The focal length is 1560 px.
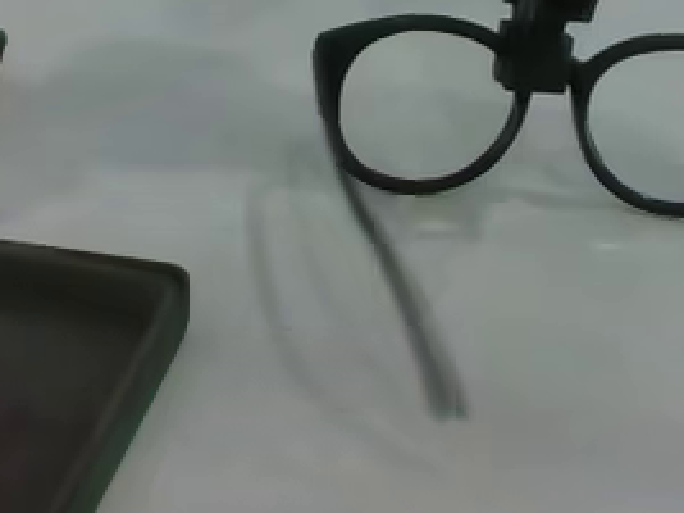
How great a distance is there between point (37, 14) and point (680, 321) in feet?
0.935

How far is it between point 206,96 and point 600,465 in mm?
221

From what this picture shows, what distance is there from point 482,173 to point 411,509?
0.530ft

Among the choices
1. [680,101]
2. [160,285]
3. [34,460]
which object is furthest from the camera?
[680,101]

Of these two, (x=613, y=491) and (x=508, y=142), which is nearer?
(x=613, y=491)

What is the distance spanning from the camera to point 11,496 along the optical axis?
330 mm

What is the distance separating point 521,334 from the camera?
0.411 metres

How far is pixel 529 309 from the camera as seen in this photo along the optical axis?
1.388 ft

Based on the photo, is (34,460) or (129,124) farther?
(129,124)

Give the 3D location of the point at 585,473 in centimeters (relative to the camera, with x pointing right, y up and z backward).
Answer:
(5.6, -4.9, -36.3)

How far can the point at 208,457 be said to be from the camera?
14.17 inches

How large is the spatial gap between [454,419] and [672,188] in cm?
14.9

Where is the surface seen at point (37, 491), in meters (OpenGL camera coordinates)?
(-0.063, -0.048, -0.332)

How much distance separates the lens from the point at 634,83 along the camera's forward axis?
1.840ft

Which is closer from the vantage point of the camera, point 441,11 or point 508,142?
point 508,142

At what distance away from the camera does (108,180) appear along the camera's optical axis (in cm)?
47.2

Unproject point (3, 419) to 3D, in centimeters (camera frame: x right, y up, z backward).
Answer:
(-7.5, -3.6, -35.2)

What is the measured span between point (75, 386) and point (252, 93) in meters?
0.194

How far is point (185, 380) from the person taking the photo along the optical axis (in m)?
0.385

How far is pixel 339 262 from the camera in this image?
0.438 meters

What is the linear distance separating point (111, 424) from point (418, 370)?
8.2 centimetres

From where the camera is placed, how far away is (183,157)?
48.9 cm

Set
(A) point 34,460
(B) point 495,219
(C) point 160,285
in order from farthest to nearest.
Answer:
(B) point 495,219 → (C) point 160,285 → (A) point 34,460
